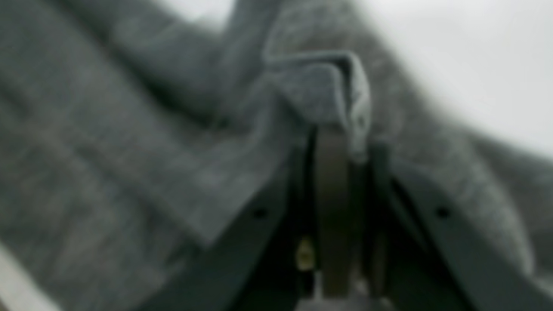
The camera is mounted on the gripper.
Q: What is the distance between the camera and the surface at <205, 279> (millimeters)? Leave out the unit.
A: 68
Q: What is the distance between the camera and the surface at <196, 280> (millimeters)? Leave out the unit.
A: 68
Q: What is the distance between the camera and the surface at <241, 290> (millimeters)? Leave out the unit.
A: 64
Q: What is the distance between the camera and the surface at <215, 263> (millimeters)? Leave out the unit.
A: 72
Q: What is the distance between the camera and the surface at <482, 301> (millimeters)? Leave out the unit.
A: 55
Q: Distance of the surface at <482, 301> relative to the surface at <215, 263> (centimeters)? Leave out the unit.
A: 4.3
